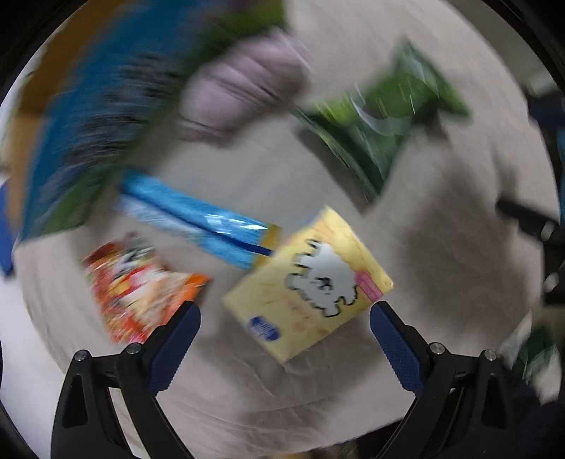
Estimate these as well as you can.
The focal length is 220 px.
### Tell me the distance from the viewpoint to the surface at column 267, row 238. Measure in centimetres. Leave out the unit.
13.5

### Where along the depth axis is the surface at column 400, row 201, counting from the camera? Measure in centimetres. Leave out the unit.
12.3

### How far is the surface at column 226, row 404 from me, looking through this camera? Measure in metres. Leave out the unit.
0.166

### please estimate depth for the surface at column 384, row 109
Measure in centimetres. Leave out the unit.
10.9

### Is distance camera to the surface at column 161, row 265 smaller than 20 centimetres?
yes

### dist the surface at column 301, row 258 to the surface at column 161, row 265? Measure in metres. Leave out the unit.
0.107

